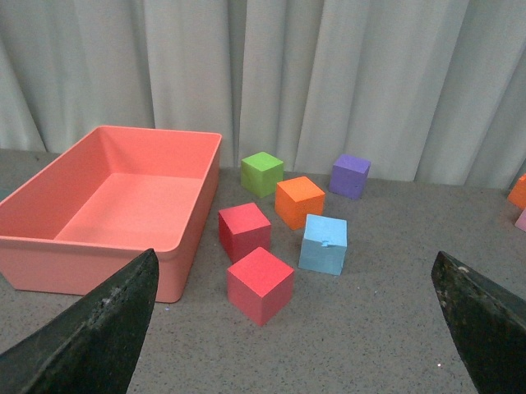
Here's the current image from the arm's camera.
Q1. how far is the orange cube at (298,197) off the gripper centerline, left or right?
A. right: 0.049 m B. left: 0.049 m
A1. A.

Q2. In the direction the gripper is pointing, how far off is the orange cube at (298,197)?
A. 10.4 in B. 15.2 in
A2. B.

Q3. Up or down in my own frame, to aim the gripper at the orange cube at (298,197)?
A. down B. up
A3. A.

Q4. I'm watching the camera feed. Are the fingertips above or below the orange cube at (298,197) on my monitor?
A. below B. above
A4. A.

